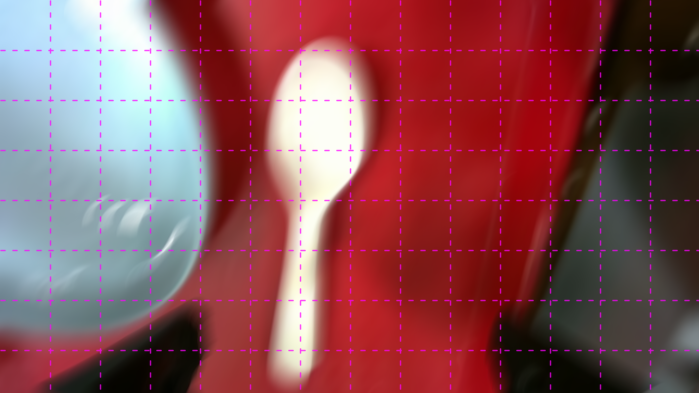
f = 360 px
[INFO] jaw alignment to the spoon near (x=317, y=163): Left: 1 cm and up: 3 cm
